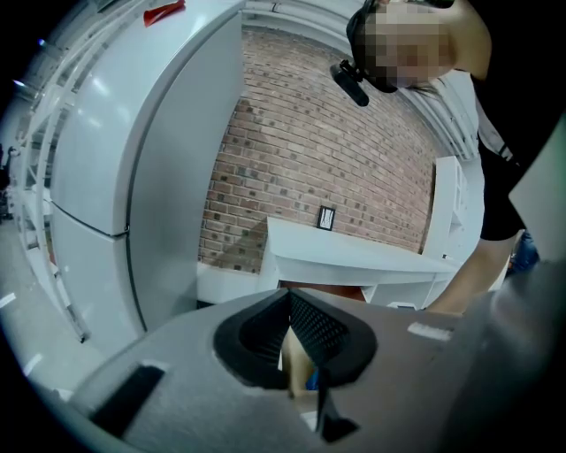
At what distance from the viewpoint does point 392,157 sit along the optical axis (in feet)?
3.097

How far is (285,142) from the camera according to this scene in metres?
0.765

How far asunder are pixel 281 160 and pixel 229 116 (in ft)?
1.335

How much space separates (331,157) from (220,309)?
3.210 ft

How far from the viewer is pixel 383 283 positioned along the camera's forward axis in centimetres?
35.4

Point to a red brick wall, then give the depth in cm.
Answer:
(309,151), 80.3 cm

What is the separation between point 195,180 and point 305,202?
62.5 cm

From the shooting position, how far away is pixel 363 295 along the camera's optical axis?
374 mm

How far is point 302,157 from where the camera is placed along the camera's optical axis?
79.8 centimetres

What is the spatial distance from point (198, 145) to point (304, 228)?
23.95 inches

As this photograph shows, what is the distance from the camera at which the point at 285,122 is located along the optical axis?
743 mm

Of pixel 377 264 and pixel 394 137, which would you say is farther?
pixel 394 137

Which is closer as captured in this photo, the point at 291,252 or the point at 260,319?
the point at 260,319

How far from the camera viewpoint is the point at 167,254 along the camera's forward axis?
1.274 ft

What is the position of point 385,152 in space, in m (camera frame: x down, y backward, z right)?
(-0.613, -0.922, 0.840)

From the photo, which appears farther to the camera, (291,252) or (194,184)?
(194,184)

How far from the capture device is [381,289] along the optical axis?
394 millimetres

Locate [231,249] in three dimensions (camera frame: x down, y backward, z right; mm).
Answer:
(166, -795, -356)
